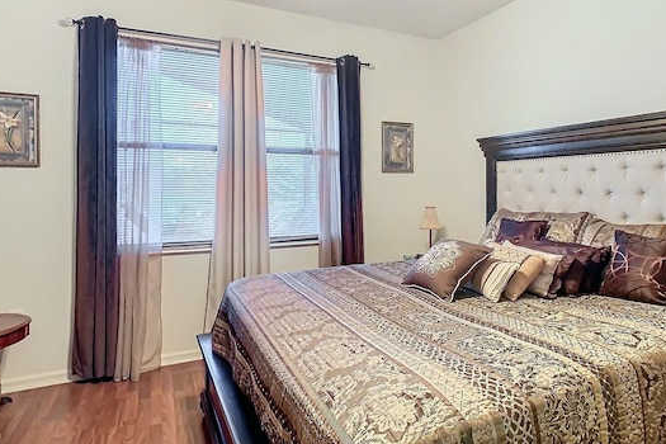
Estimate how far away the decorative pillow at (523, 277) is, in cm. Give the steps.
Opposite edges: (539, 256), (507, 300)
Physical size ≈ 26.9 cm
Size in the image = √((539 - 507)² + (300 - 256)²) = 54 px
Focal length ≈ 440 px
Depth = focal length · physical size / size in the image = 440 · 26.9 / 54 = 219.2 cm
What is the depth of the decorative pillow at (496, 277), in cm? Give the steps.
Opposite edges: (512, 261), (490, 301)
Physical size ≈ 22.3 cm
Size in the image = √((512 - 490)² + (301 - 261)²) = 46 px
Depth = focal length · physical size / size in the image = 440 · 22.3 / 46 = 213.3 cm
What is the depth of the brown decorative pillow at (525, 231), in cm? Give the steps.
Opposite edges: (498, 230), (547, 230)
Physical size ≈ 31.8 cm
Size in the image = 547 - 498 = 49 px
Depth = focal length · physical size / size in the image = 440 · 31.8 / 49 = 285.6 cm
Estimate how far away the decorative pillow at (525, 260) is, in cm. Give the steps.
Opposite edges: (491, 256), (561, 256)
Physical size ≈ 35.4 cm
Size in the image = 561 - 491 = 70 px
Depth = focal length · physical size / size in the image = 440 · 35.4 / 70 = 222.5 cm
